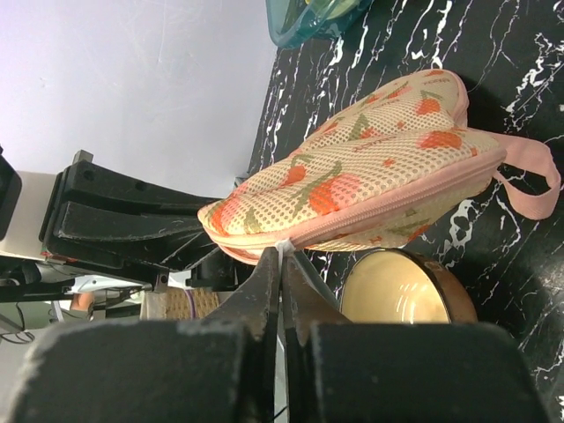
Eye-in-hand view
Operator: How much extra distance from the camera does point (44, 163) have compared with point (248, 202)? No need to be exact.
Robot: Roughly 533 millimetres.
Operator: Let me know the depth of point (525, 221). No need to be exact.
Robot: Roughly 253 millimetres.
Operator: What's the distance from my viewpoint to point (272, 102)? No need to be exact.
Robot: Roughly 693 millimetres.
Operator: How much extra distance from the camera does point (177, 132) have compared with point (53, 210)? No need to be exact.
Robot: Roughly 546 millimetres.
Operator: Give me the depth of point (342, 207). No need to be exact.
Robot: Roughly 150 millimetres.
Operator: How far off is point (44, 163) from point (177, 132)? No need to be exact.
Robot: Roughly 277 millimetres.
